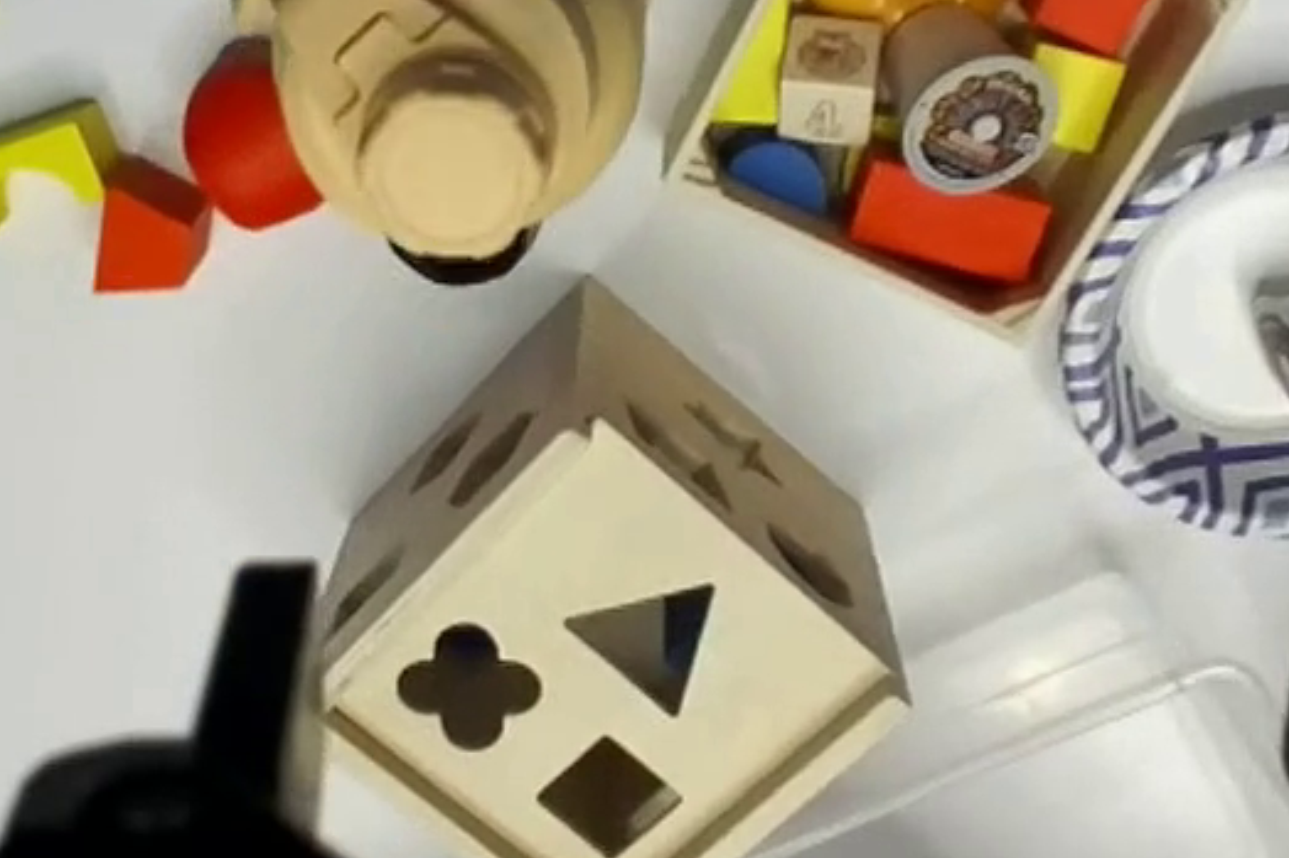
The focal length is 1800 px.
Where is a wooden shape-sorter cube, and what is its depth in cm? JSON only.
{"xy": [606, 647], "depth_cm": 56.2}
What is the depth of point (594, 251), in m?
0.655
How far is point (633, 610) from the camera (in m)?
0.559
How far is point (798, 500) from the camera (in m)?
0.630
